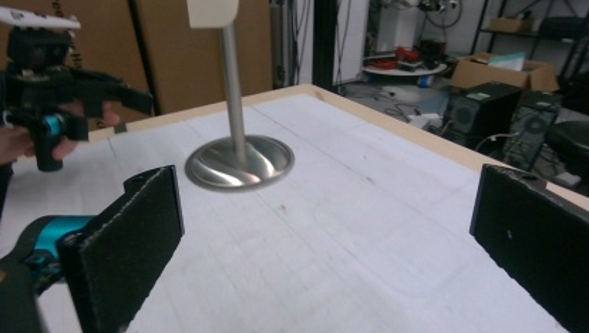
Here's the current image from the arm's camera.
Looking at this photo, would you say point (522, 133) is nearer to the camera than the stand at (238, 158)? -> no
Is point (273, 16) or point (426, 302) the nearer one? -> That's point (426, 302).
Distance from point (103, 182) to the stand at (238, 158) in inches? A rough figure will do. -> Close to 7 inches.
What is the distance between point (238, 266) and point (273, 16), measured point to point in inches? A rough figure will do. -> Estimated: 90 inches.
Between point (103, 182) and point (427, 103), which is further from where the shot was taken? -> Point (427, 103) is more distant.
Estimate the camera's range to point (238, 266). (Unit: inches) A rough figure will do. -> I'd say 11 inches.
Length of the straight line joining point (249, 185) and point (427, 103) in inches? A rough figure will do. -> roughly 96 inches
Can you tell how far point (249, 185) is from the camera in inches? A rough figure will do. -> Around 15 inches.
